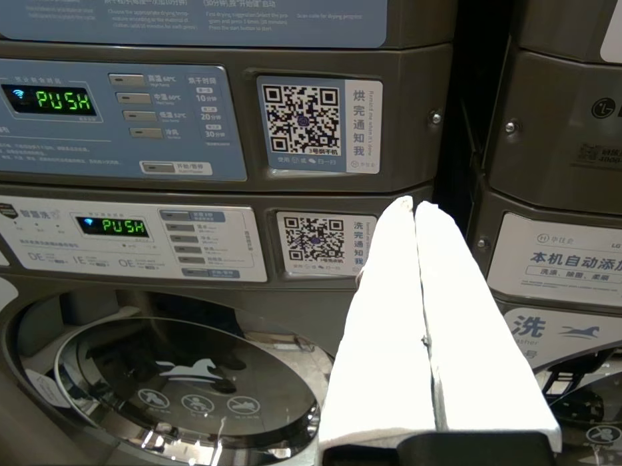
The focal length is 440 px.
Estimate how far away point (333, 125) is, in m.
0.364
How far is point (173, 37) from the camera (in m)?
0.315
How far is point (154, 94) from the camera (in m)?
0.343
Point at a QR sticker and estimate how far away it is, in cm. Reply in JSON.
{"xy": [301, 105], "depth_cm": 35.2}
